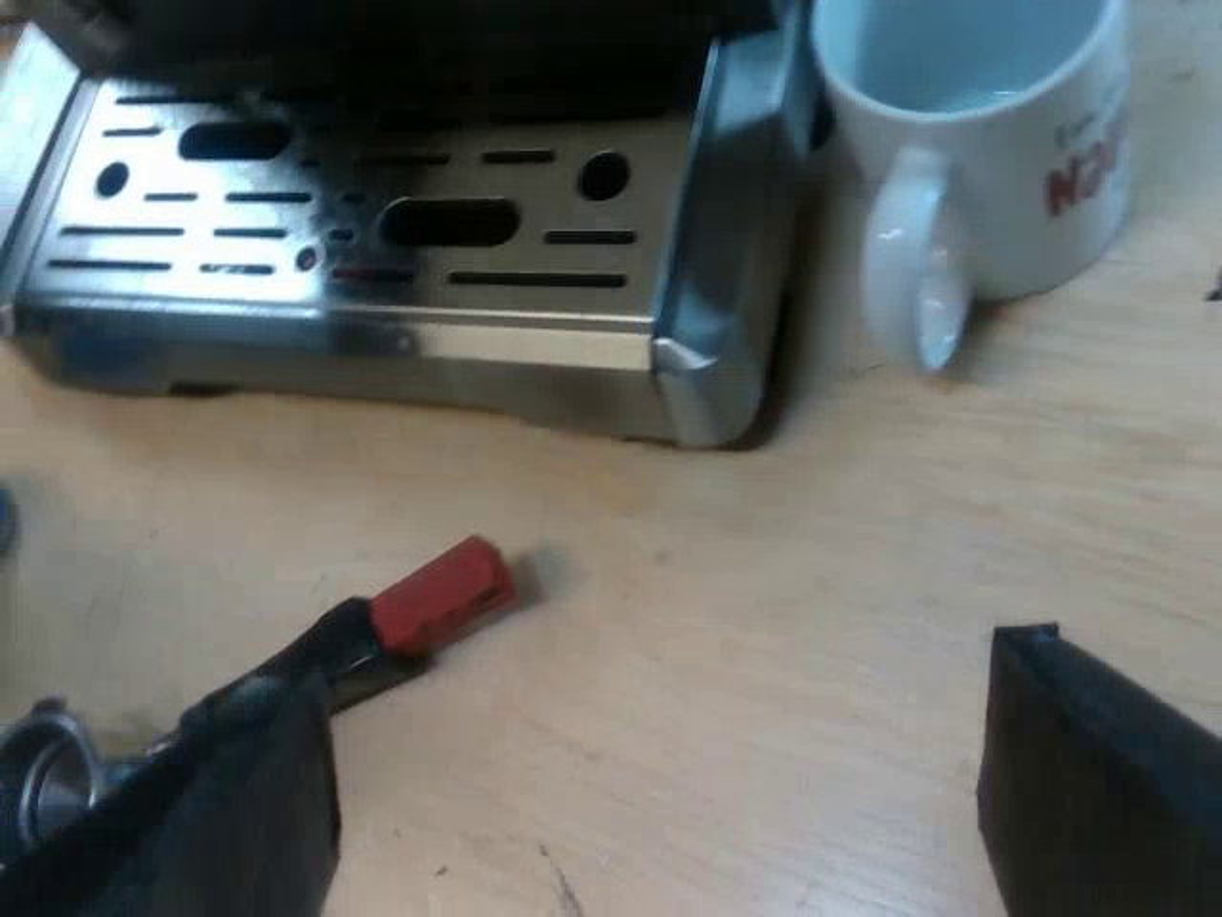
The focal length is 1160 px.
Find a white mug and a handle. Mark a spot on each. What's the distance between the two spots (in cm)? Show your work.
White mug: pixel (961, 163), depth ≈ 30.7 cm
Handle: pixel (913, 277), depth ≈ 31.1 cm
Offset across the image ≈ 3.1 cm
Depth offset = 31.1 − 30.7 = 0.4 cm
Straight-line distance = √(offset across the image² + depth offset²) = √(3.1² + 0.4²) = 3.1 cm
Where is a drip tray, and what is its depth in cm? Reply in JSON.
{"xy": [527, 256], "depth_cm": 38.0}
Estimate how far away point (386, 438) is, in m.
0.445
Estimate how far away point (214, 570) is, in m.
0.452
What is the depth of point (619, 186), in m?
0.383
